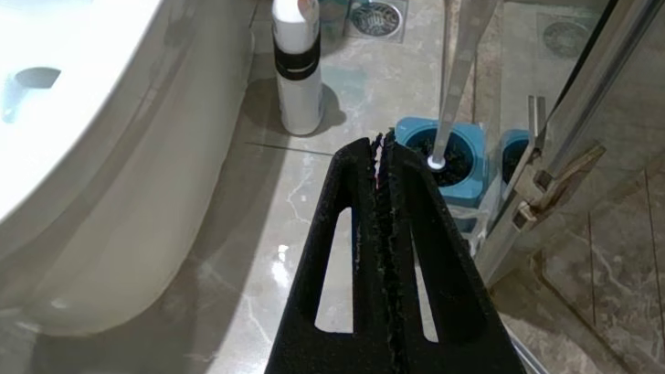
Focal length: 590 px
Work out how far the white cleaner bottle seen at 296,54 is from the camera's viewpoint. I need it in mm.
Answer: That's 718 millimetres.
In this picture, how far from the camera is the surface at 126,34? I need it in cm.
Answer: The camera is 43.4 centimetres from the surface at 126,34.
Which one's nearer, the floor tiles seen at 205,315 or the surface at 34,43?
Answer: The surface at 34,43 is closest.
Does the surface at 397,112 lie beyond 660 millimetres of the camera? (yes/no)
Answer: Yes
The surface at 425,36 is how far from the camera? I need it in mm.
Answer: It's roughly 963 millimetres from the lens.
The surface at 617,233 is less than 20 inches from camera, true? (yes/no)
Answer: No
